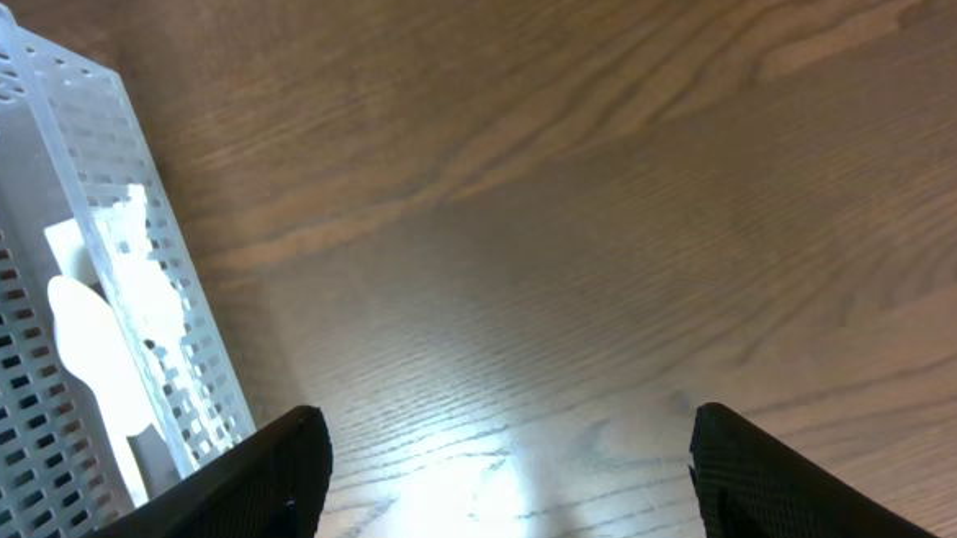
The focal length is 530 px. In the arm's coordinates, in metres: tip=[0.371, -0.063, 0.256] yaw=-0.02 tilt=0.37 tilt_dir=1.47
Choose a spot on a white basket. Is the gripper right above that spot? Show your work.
White basket: pixel (67, 162)
Spot straight below the gripper: (491, 281)
Gap right in the image ≈ -0.213 m
Gap up in the image ≈ 0.070 m
Image right, in the arm's axes = (cos(yaw), sin(yaw)) = (cos(-0.02), sin(-0.02)) = (1.000, -0.020)
Image up, in the arm's axes = (-sin(yaw), cos(yaw)) = (0.020, 1.000)
Move = gap right · image right + gap up · image up = -0.213 · (1.000, -0.020) + 0.070 · (0.020, 1.000) = (-0.212, 0.074) m
New position = tip + move = (0.371, -0.063) + (-0.212, 0.074) = (0.159, 0.011) m
Length of the move = √((-0.212)² + 0.074²) = 0.225 m
Lined up (within 0.02 m)? 0.225 ≥ 0.02, so no
